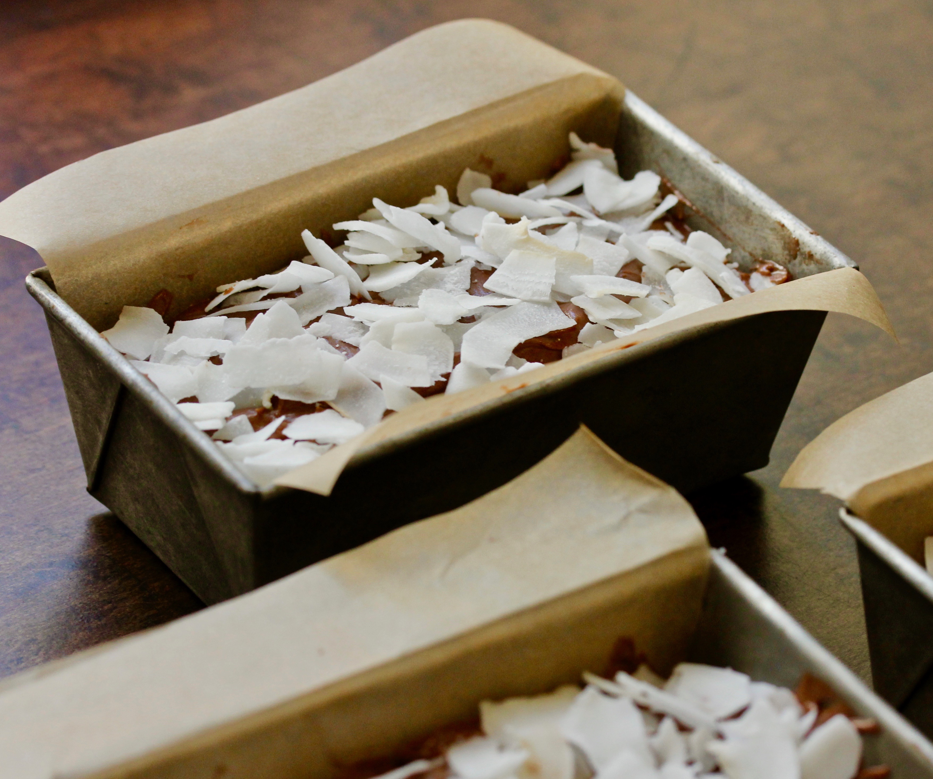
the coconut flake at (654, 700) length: 2.4 centimeters
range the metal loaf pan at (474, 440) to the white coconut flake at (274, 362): 5.0 centimeters
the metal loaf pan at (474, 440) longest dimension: 16.0 centimeters
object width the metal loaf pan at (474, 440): 8.5 centimeters
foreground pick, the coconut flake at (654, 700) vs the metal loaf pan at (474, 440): the coconut flake
